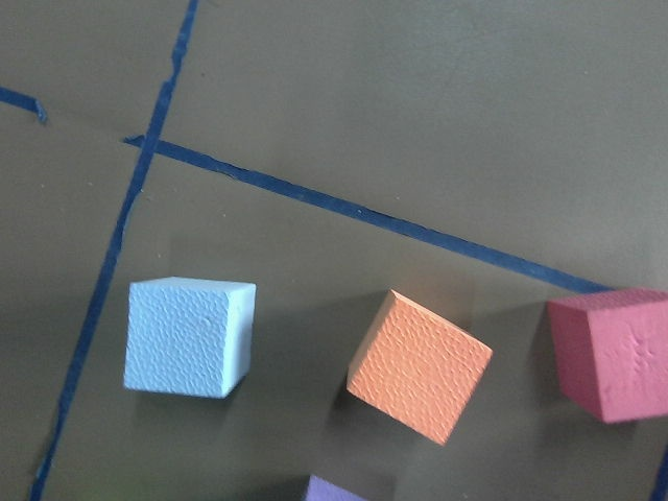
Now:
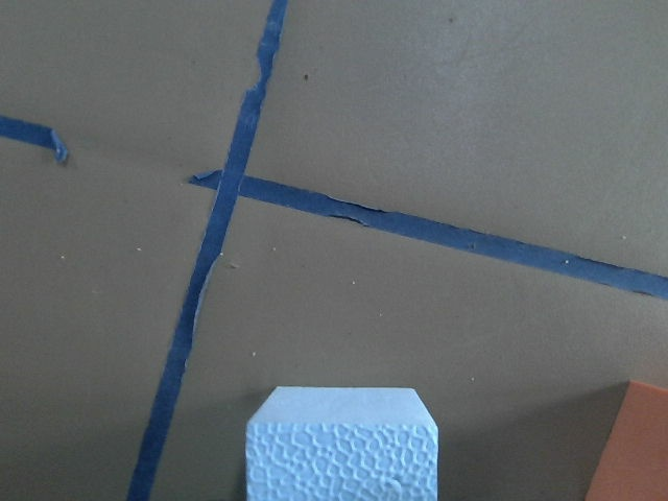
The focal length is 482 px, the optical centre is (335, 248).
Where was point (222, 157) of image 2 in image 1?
[145, 126]
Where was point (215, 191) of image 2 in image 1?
[140, 149]
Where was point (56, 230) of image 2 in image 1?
[38, 167]
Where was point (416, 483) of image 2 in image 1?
[217, 321]
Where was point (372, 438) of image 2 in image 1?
[195, 296]
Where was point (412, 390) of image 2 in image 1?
[253, 285]
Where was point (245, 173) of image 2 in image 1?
[160, 138]
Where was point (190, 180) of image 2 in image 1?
[124, 140]
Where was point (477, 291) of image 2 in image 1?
[301, 226]
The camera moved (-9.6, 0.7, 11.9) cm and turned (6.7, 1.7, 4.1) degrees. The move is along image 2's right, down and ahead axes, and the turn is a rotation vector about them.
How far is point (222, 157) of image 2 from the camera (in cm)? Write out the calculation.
Match in image 1: (145, 126)
Lens distortion: small
Without the rotation = (145, 126) rotated by (-6.7, -1.7, -4.1) degrees = (126, 197)
Disparity in x = 126 - 222 = -96 px
Pixels from centre = 126 - 335 = -209 px
Depth = (focal length · move right - pixels from centre · move ahead) / disparity = (482 · (-9.6) - (-209) · 11.9) / (-96) = (-4627.2 - (-2487.1)) / (-96) = -2140.1 / (-96) = 22.3 cm
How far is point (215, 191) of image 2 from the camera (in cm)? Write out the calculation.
Match in image 1: (140, 149)
Lens distortion: small
Without the rotation = (140, 149) rotated by (-6.7, -1.7, -4.1) degrees = (122, 220)
Disparity in x = 122 - 215 = -93 px
Pixels from centre = 122 - 335 = -213 px
Depth = (focal length · move right - pixels from centre · move ahead) / disparity = (482 · (-9.6) - (-213) · 11.9) / (-93) = (-4627.2 - (-2534.7)) / (-93) = -2092.5 / (-93) = 22.5 cm
